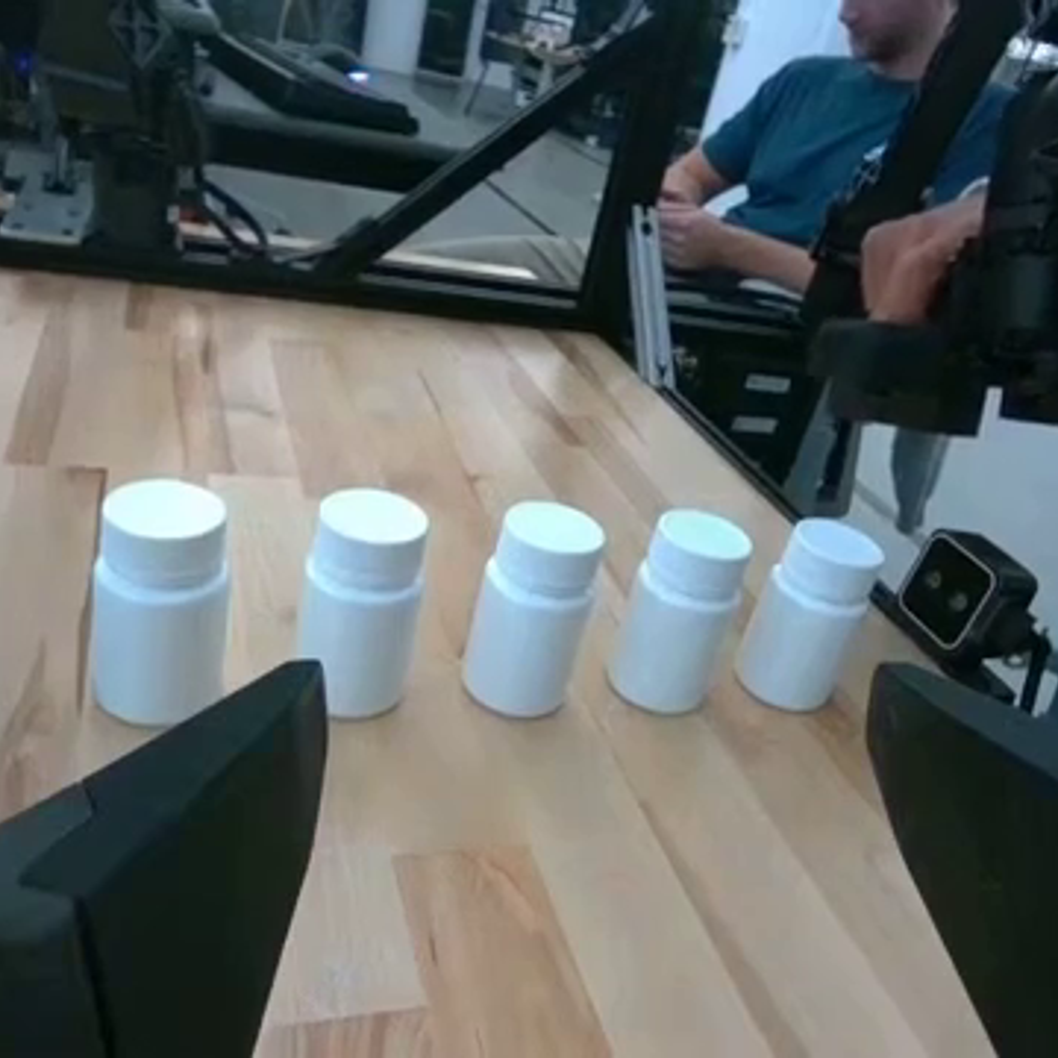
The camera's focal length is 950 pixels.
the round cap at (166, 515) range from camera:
28.0 centimeters.
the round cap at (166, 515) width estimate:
3.4 centimeters.
